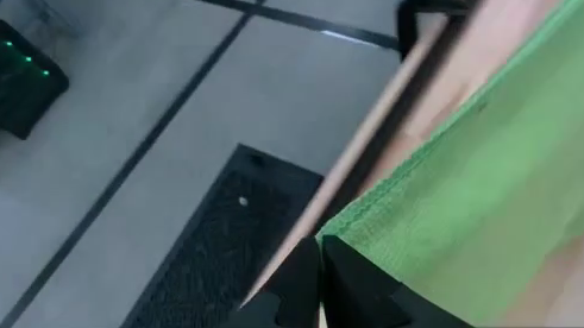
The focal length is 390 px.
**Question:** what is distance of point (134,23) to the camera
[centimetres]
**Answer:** ~248.3 centimetres.

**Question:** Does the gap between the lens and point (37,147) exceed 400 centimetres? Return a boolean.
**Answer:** False

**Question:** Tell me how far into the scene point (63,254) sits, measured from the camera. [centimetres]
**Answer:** ~173.9 centimetres.

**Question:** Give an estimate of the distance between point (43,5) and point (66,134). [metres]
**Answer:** ~0.957 metres.

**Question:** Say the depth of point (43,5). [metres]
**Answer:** ~2.469 metres.

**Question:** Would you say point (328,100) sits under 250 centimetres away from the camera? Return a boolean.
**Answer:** True

